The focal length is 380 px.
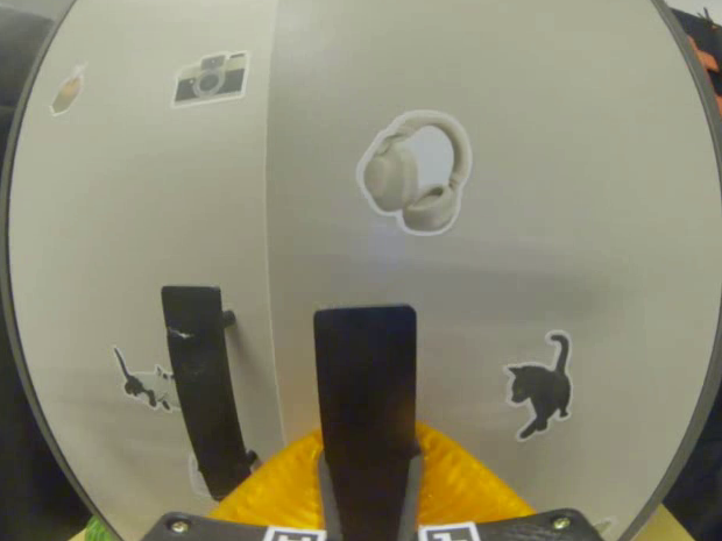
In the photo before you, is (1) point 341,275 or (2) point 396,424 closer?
(2) point 396,424

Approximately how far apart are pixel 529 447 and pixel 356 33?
0.236 metres

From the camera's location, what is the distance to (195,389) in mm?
132

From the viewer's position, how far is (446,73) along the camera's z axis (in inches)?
5.46

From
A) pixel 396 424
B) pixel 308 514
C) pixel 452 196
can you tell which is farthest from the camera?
pixel 452 196

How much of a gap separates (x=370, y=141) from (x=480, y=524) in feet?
0.495

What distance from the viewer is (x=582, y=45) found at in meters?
0.131

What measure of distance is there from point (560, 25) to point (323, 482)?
0.246 metres

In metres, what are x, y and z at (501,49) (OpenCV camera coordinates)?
(0.063, -0.116, 0.135)

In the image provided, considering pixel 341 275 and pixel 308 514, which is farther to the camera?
pixel 341 275

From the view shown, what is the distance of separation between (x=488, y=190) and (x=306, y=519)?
144 mm

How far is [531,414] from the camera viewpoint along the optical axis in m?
0.148

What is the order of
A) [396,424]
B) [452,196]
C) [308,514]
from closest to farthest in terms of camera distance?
[308,514], [396,424], [452,196]

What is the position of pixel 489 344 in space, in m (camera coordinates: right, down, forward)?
(0.054, 0.035, 0.147)

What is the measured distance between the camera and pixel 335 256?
148 millimetres

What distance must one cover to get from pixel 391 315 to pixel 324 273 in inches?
1.82

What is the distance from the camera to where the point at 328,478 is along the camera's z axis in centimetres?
10.0

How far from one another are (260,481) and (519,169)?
0.162m

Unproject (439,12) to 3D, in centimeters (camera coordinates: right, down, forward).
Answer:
(3.6, -14.0, 13.6)

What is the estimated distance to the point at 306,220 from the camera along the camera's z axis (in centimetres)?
14.8

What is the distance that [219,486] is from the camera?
0.133 meters

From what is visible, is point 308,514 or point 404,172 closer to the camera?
point 308,514

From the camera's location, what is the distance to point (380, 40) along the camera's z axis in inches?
5.49
